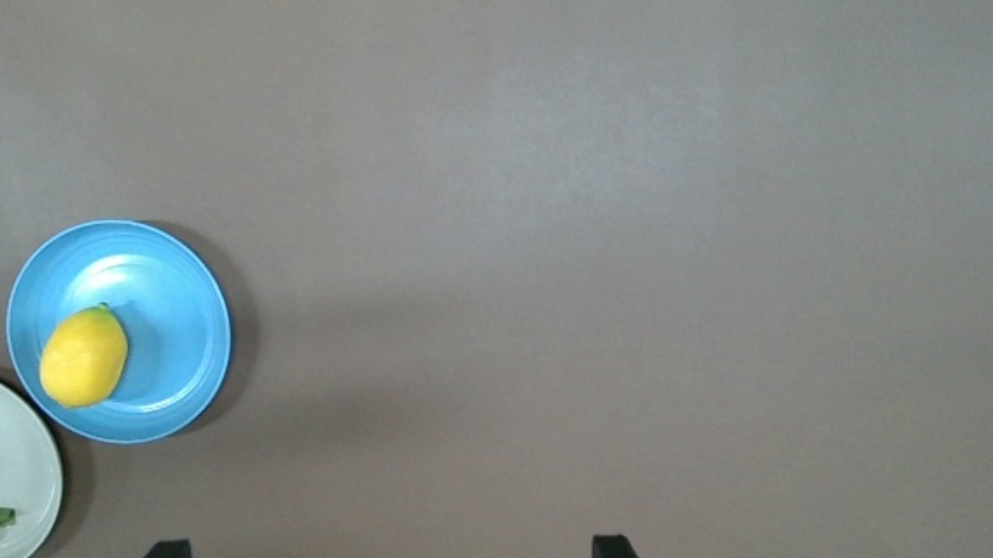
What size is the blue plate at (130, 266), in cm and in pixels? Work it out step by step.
True span ≈ 19.6 cm
Edges: (7, 332), (229, 332)
Span in pixels = 229 − 7 = 222 px
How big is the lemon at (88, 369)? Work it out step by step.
True span ≈ 7.2 cm
Edges: (64, 320), (103, 399)
Span in pixels = √((103 − 64)² + (399 − 320)²) = 88 px
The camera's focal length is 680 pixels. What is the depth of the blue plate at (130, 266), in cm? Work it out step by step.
Distance from the camera = focal length × true span ÷ span in pixels = 680 × 19.6 ÷ 222 = 60.0 cm
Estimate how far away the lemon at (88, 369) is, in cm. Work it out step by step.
Distance from the camera = focal length × true span ÷ span in pixels = 680 × 7.2 ÷ 88 = 55.6 cm
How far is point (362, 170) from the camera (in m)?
0.589
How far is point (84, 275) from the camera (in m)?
0.593
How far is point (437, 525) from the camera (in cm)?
62.4
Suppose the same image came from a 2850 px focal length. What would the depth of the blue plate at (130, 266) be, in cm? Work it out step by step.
Distance from the camera = focal length × true span ÷ span in pixels = 2850 × 19.6 ÷ 222 = 251.6 cm
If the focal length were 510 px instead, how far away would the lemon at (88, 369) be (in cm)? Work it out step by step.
Distance from the camera = focal length × true span ÷ span in pixels = 510 × 7.2 ÷ 88 = 41.7 cm
